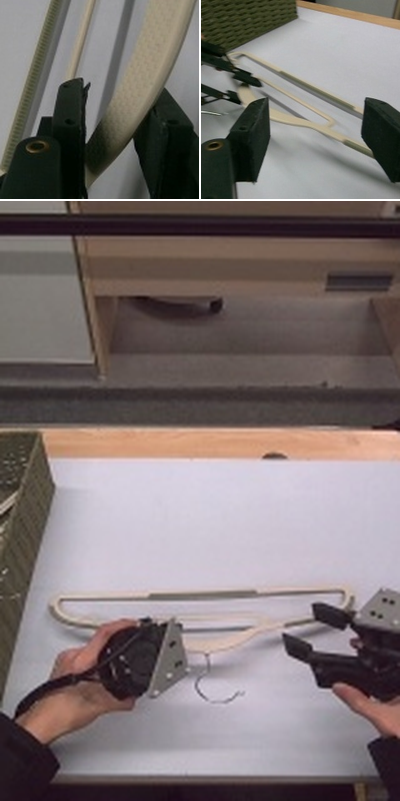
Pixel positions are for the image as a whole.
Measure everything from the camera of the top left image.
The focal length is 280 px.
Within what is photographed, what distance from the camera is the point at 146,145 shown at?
8.5 centimetres

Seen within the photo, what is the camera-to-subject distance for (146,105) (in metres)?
0.07

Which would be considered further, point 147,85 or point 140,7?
point 140,7

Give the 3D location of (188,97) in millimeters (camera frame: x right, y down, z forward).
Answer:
(39, -1, 127)

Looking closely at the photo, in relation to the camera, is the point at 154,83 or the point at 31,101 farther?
the point at 31,101

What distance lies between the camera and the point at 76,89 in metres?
0.10

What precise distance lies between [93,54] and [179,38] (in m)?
0.10

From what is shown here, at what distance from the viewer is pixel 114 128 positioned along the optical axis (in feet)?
0.27

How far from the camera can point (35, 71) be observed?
181 millimetres

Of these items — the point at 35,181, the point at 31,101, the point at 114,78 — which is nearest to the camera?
the point at 35,181

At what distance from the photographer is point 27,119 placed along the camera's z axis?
0.17 m

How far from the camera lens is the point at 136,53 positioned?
7.7 cm

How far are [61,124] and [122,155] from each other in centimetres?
6.6

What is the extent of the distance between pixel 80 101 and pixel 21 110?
0.10 metres

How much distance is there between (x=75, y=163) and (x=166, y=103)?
31 millimetres

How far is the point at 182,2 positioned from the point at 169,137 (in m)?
0.03

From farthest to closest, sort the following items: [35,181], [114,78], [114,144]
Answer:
[114,78], [114,144], [35,181]

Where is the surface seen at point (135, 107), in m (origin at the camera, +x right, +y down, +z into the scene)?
(0.009, 0.002, 0.077)

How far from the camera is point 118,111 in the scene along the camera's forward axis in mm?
80

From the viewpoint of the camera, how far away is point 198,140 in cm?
7.3

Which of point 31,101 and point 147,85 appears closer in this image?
point 147,85

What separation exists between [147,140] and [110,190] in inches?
2.34

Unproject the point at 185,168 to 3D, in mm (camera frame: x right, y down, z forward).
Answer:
(22, 18, 75)
